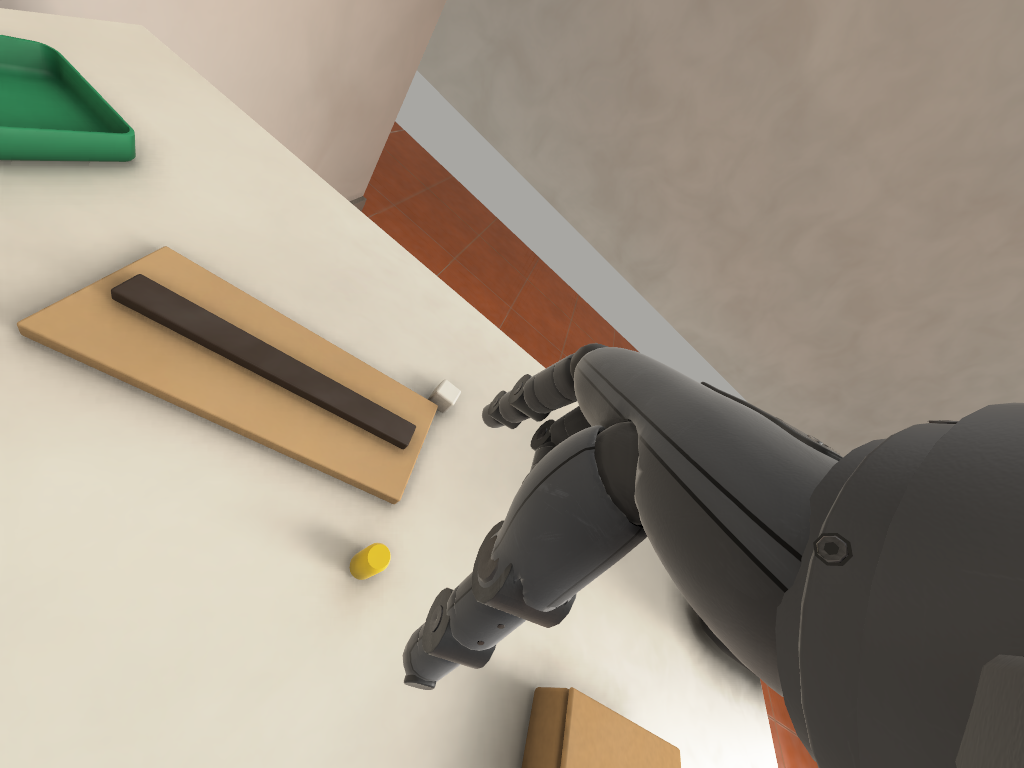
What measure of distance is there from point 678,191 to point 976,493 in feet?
12.332

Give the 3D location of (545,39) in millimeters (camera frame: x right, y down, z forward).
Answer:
(252, -2594, 2743)

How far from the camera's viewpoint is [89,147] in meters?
0.294

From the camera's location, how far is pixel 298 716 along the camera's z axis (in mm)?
216

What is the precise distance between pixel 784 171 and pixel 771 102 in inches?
19.76

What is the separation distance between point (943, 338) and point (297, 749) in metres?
5.086

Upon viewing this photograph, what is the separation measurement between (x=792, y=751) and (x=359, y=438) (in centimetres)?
247.7

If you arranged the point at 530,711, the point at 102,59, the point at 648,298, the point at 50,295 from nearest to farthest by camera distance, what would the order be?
the point at 50,295 → the point at 530,711 → the point at 102,59 → the point at 648,298

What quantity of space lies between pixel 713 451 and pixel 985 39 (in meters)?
4.164

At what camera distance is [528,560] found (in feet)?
0.299

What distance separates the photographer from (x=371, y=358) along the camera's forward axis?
1.237 ft

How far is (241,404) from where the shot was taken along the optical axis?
0.269m

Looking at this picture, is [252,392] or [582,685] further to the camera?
[582,685]

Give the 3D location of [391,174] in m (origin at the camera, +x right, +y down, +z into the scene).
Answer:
(-0.663, -1.153, 2.005)

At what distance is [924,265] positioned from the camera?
299.0 cm

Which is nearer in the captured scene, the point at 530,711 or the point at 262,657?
the point at 262,657

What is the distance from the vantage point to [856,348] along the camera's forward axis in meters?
3.525

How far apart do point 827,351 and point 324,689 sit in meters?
4.718

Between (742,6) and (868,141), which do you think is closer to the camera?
(742,6)

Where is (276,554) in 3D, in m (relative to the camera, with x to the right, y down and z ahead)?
(-0.160, 0.116, 0.248)

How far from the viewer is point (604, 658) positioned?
366mm

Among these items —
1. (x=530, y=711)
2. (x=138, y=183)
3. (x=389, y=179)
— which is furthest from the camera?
(x=389, y=179)

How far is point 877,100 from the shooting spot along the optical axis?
98.31 inches
